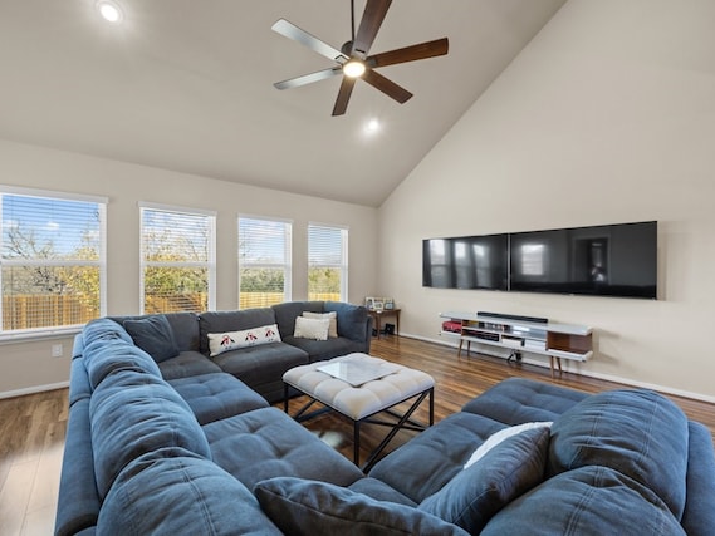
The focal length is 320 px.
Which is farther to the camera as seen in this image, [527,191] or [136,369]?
[527,191]

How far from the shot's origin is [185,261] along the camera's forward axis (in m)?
3.99

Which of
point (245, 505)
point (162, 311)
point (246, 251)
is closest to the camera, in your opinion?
point (245, 505)

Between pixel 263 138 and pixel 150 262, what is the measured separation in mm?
2037

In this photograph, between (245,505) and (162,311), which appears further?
(162,311)

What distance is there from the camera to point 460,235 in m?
5.03

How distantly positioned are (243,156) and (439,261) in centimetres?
331

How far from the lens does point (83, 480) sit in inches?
33.2

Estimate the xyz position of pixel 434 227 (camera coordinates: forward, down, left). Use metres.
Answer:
(5.38, -0.67, -1.25)

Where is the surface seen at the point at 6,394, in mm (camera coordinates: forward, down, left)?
(2851, 1205, 3336)

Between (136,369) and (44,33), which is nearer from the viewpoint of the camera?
(136,369)

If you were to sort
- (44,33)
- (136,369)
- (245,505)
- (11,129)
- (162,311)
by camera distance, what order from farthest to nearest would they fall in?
(162,311)
(11,129)
(44,33)
(136,369)
(245,505)

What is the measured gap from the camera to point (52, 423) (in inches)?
97.3

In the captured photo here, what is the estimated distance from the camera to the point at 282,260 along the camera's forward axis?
499 cm

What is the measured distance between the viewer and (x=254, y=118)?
3.58m

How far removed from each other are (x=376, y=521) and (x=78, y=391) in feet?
4.98

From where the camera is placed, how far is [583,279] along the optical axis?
388 centimetres

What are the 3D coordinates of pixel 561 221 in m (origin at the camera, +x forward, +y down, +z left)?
(4.09, -0.57, -2.50)

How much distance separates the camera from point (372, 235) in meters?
6.32

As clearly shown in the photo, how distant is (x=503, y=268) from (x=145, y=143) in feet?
15.3

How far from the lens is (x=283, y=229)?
500 cm

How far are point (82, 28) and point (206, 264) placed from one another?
8.39 feet

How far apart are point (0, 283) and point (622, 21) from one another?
270 inches
